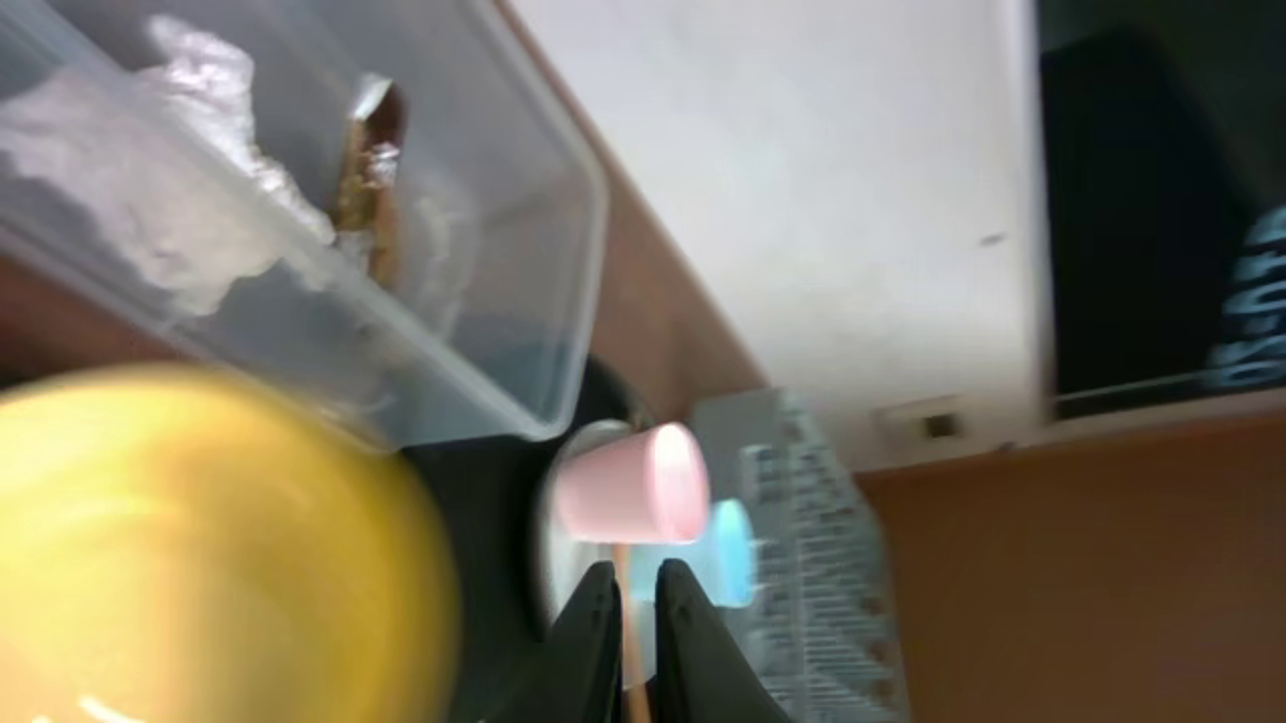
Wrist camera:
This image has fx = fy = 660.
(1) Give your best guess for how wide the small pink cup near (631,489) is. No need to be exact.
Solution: 67 millimetres
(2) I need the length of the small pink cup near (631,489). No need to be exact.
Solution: 102 millimetres
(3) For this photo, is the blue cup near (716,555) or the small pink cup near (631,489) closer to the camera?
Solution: the small pink cup
